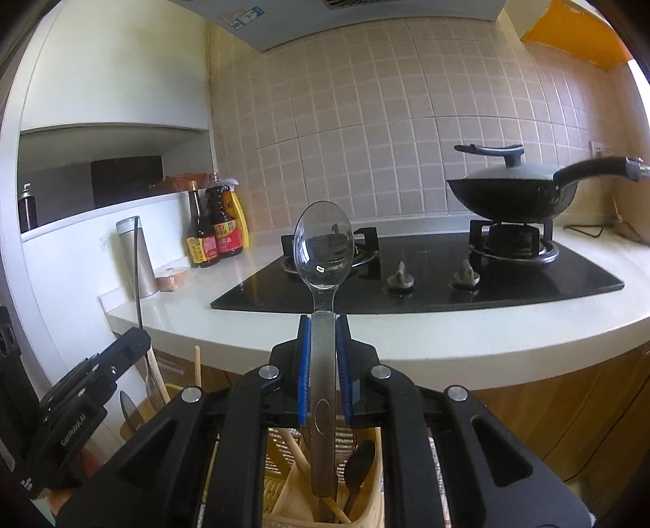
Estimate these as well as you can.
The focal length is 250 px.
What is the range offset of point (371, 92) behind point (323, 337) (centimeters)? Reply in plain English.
by 52.5 cm
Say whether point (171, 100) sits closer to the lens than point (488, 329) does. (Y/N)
N
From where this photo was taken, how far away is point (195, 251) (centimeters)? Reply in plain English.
69.6 cm or so.
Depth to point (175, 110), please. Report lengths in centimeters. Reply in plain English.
It's about 63.9 cm away.
